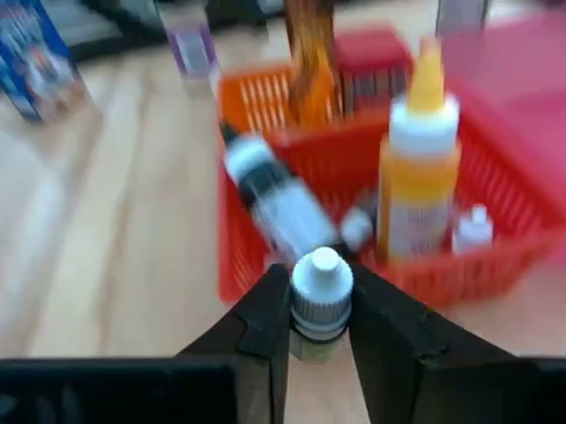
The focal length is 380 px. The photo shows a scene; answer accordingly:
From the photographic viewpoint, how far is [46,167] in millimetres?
366

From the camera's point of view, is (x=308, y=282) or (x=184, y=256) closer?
(x=308, y=282)

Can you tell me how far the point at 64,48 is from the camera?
43.7 cm

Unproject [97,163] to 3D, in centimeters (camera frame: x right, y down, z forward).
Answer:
(-17.6, -4.6, 35.9)

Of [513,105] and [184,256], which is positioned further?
[513,105]

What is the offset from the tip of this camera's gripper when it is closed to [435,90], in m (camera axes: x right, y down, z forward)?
(0.049, -0.066, 0.037)

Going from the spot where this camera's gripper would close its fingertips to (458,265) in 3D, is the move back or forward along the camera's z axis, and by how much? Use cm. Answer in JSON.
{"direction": "forward", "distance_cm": 5.0}

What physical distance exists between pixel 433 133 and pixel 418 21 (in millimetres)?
427

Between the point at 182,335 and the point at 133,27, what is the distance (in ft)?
1.66

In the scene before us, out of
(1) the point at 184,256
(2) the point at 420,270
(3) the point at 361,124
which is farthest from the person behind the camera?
(1) the point at 184,256

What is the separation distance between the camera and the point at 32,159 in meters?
0.38

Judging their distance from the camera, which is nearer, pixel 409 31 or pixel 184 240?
pixel 184 240

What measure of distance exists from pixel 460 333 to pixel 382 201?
0.398 feet

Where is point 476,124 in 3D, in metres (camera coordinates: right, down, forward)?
(0.106, -0.048, 0.208)

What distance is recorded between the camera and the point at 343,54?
0.25m

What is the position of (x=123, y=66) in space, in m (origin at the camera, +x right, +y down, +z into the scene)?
(-0.229, -0.209, 0.544)

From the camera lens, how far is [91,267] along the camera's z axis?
0.26 m

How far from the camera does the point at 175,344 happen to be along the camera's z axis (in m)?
0.21

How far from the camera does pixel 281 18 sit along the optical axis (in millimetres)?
581

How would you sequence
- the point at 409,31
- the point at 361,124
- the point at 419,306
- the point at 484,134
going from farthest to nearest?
the point at 409,31 > the point at 361,124 > the point at 484,134 > the point at 419,306

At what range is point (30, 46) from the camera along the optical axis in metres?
0.41

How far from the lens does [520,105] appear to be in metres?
0.32

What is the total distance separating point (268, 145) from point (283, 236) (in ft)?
0.22

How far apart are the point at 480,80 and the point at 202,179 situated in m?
0.24

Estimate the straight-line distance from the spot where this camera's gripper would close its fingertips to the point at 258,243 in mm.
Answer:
119

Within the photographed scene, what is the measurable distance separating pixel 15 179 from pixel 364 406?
14.51 inches

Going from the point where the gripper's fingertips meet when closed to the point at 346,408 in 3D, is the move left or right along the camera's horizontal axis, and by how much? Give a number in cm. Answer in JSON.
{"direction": "right", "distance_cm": 1.9}
